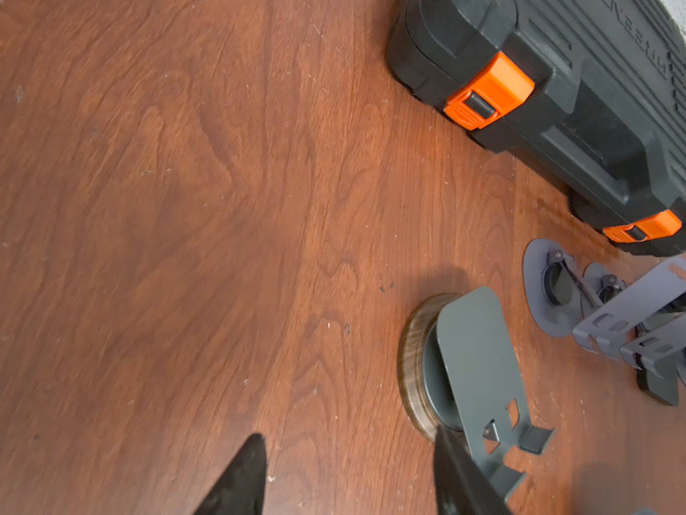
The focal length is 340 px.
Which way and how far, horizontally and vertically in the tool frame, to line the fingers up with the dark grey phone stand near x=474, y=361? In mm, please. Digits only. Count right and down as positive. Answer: (74, 64)
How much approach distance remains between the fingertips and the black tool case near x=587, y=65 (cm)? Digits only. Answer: 23.6
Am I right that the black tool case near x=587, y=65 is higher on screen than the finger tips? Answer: yes
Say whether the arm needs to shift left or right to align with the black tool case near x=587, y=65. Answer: right
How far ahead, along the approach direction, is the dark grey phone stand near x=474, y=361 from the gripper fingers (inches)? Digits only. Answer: 3.8
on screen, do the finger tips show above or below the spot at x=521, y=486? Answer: above
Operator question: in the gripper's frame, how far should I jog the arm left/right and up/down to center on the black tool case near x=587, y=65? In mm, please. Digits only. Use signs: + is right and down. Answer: (182, -86)
